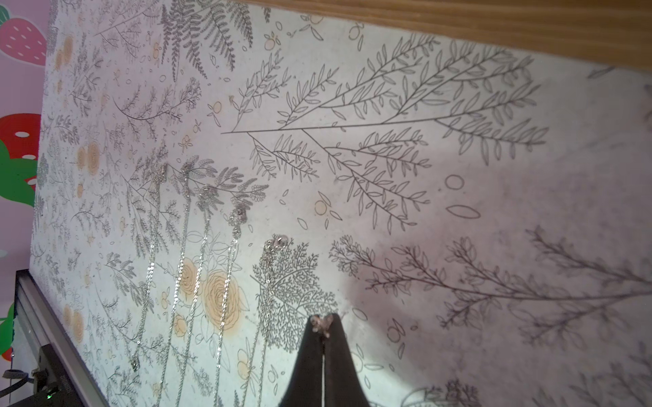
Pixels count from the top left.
As far as I can tell, the spot at pixel [285, 55] is 136 mm from the camera.
Comparing how far the spot at pixel [76, 134] and the spot at pixel [199, 358] are from the camera, the farther is the spot at pixel [76, 134].
Measured in 3D, the distance from the spot at pixel [76, 134] to the spot at pixel [199, 358] is 335 mm.
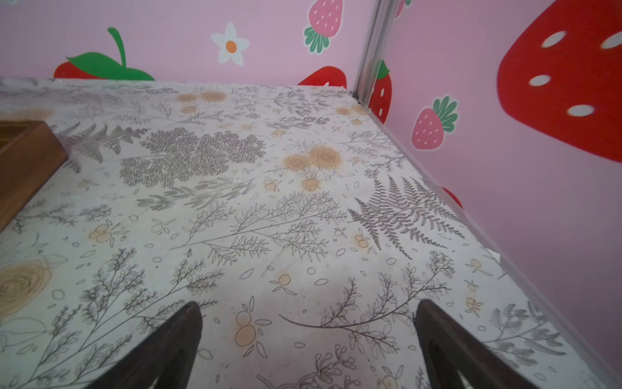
As far as I can tell, the spot at pixel [48, 206] is 188 mm from the camera.
Comparing how far the spot at pixel [236, 116] and the spot at pixel [105, 154] are from the camera, the farther is the spot at pixel [236, 116].
Measured in 3D, the distance from the spot at pixel [356, 235] to the spot at pixel [236, 116] is 250 mm.
